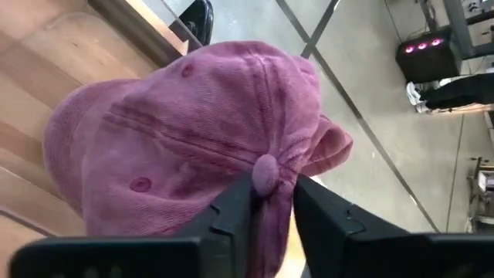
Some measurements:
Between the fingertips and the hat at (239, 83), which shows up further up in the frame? The hat at (239, 83).
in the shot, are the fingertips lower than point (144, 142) Yes.
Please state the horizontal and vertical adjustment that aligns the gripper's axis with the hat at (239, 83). Left: 1.6 cm, then up: 4.0 cm.
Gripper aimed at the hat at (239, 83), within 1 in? No.
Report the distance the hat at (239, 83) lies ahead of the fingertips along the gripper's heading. 1.9 cm.
